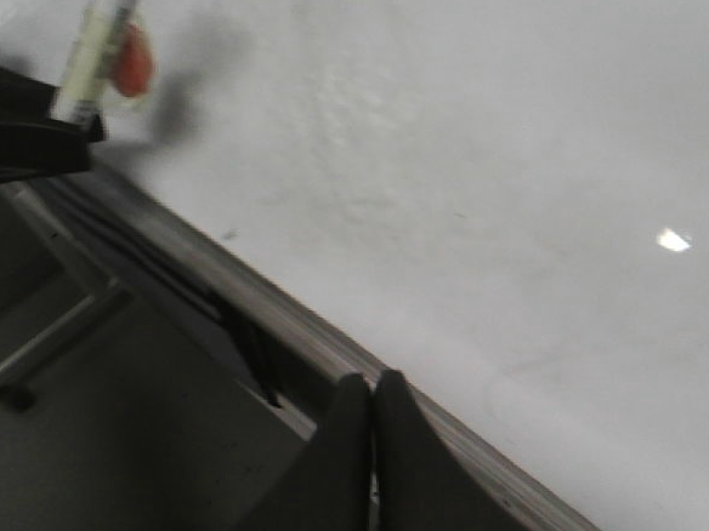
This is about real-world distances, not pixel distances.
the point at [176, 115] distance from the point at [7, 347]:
122 cm.
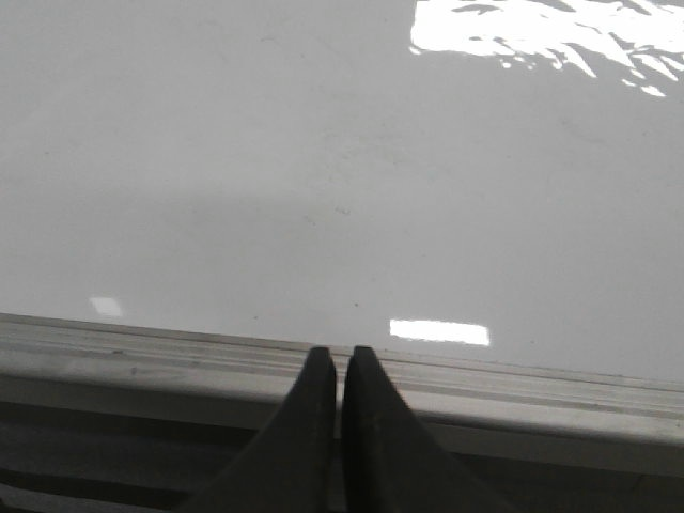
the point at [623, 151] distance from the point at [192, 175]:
15 cm.
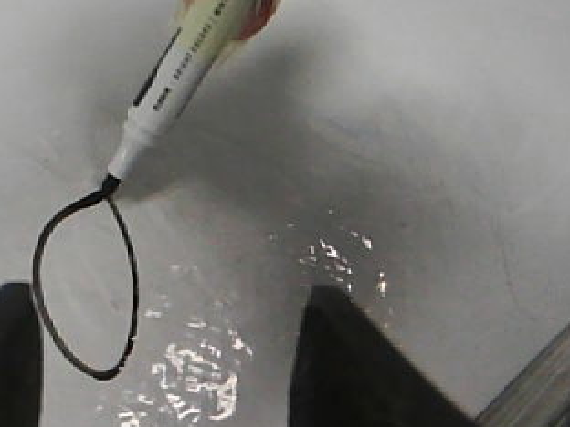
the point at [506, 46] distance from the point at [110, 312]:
29 cm.
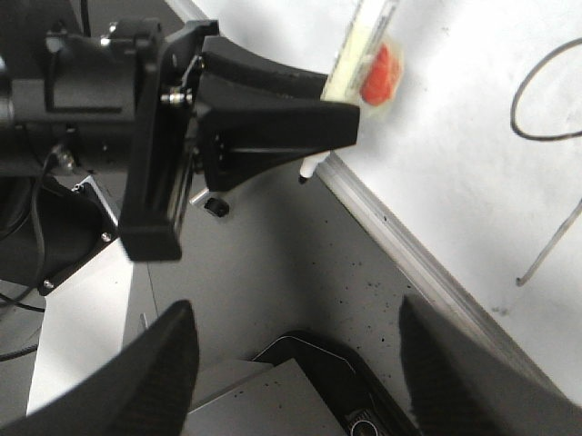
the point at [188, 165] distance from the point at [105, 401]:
13 cm.
